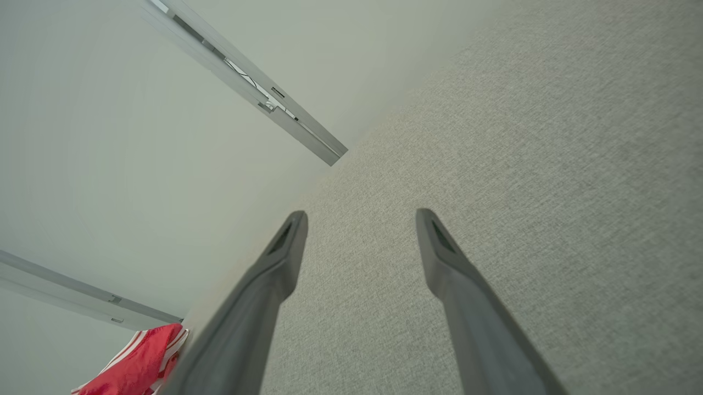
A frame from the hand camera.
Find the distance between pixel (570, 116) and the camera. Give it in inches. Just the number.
7.3

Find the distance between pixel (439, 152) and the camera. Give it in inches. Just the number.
10.3

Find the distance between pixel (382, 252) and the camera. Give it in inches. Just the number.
9.4

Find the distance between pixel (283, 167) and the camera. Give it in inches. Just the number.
30.6

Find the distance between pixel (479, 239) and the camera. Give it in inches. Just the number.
7.2

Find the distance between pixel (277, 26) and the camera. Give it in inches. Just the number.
23.0

